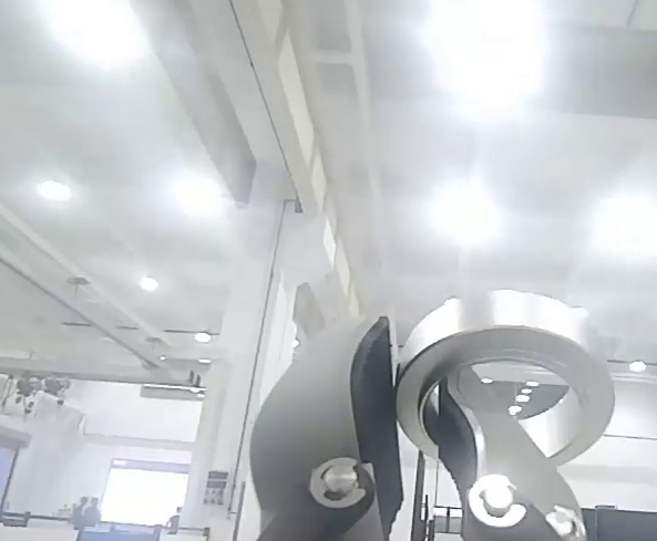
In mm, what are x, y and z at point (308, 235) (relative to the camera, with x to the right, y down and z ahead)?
(-240, -440, 7123)

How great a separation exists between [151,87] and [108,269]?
7.990 ft

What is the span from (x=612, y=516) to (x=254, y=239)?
5385 millimetres

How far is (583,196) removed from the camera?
19.165 ft

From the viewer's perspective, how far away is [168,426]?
283.33 inches

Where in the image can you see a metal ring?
(504, 385)

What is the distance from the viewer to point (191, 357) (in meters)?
7.512

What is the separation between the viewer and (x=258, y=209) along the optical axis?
697.1 centimetres

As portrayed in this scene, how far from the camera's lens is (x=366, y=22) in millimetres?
4960

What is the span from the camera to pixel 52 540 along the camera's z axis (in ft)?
13.619

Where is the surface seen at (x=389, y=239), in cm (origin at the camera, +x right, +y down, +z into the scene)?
(80.9, -41.2, 718.4)

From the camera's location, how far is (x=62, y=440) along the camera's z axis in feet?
23.141

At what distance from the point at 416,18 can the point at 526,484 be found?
5252 millimetres

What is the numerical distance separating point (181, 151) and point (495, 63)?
3158 millimetres

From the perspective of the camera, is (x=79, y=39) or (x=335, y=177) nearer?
(x=79, y=39)

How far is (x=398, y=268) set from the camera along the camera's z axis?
758.8 centimetres

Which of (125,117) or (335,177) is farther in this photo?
(335,177)

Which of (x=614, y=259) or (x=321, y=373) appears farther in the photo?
(x=614, y=259)
